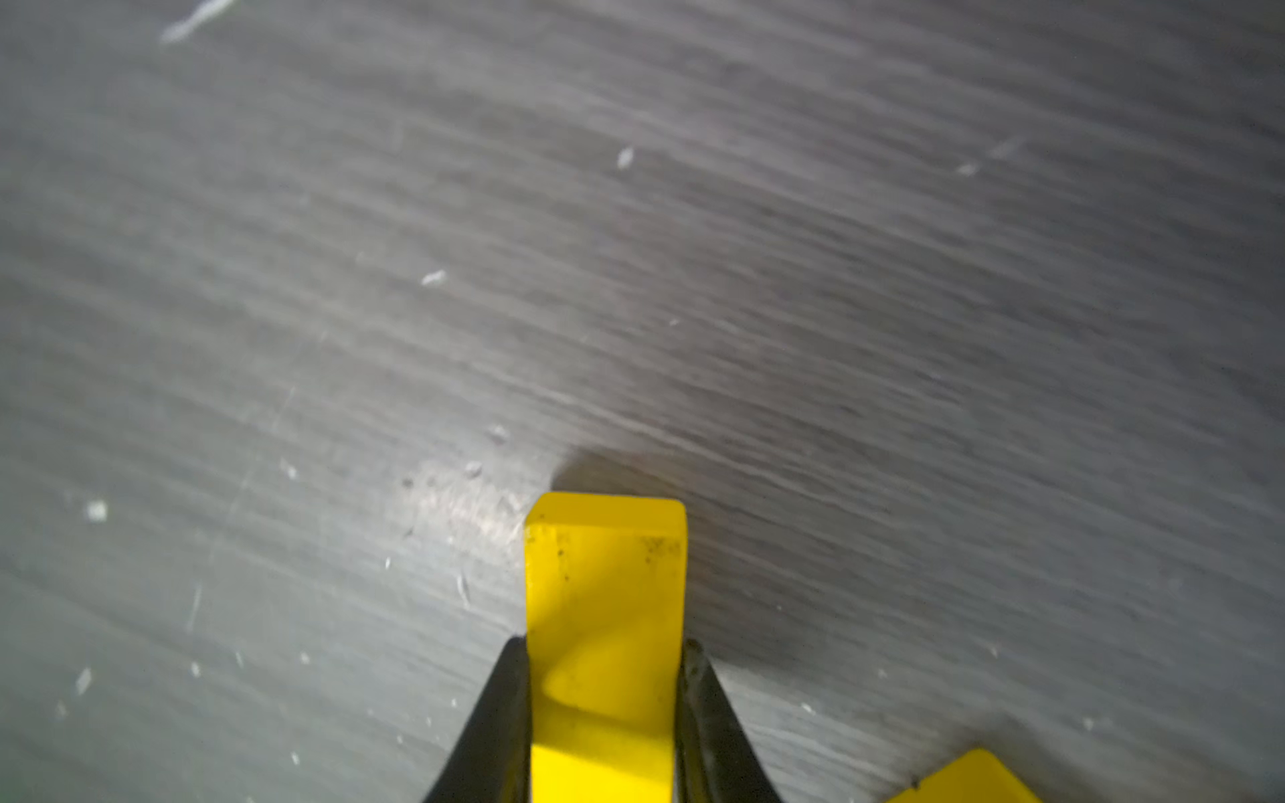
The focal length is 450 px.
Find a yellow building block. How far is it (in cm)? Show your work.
Location: (604, 545)
Edge pixels: (527, 647), (681, 647)
Span in the image = 681 - 527 = 154 px
Physical span ≈ 2.7 cm
Depth = focal length · physical span / span in the image = 450 · 2.7 / 154 = 7.9 cm
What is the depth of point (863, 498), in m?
0.084
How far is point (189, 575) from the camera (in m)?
0.115
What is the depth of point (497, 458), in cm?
9.3
